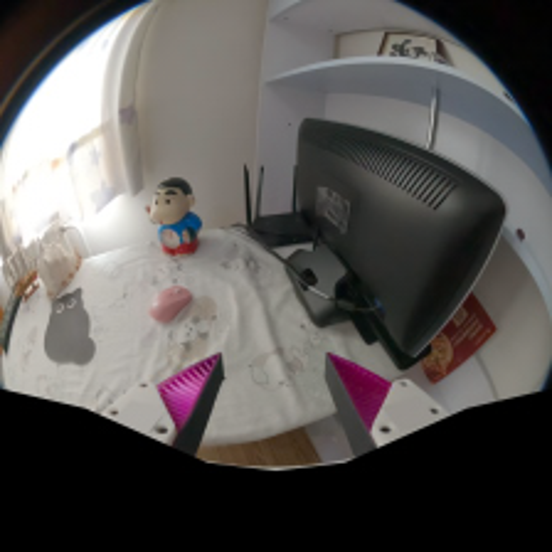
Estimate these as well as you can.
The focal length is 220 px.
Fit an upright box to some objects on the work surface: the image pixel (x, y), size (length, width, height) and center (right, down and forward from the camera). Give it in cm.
1. pink computer mouse: [171, 301], [10.0, 6.2, 3.0], [-24.4, 6.3, 45.1] cm

